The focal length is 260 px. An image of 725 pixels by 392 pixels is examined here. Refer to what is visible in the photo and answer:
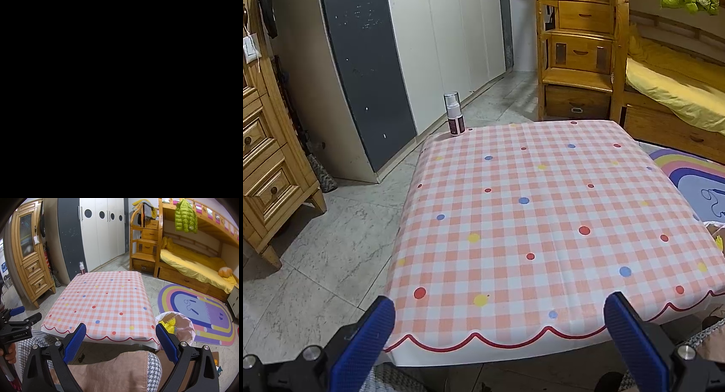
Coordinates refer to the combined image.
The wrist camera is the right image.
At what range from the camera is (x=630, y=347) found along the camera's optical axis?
0.073 metres

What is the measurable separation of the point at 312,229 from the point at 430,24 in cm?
130.5

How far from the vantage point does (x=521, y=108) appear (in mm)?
1801

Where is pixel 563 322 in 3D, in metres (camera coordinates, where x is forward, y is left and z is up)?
(0.226, -0.078, -0.123)

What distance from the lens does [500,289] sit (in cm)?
26.8

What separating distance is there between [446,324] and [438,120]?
1.561 meters

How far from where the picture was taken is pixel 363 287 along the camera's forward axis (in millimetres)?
791

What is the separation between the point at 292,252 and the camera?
3.134 ft

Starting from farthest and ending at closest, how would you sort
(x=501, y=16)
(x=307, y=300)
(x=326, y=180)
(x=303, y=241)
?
(x=501, y=16) > (x=326, y=180) > (x=303, y=241) > (x=307, y=300)

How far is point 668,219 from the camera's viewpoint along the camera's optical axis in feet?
1.021

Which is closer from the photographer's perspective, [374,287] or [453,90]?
[374,287]

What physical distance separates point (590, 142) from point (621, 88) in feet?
3.307

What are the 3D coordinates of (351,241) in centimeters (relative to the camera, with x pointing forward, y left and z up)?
(96.3, 54.6, -17.4)

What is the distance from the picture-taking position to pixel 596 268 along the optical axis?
0.271 metres

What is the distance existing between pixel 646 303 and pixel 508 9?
2923mm

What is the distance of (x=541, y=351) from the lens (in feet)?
0.721

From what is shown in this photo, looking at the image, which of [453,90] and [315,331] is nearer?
[315,331]
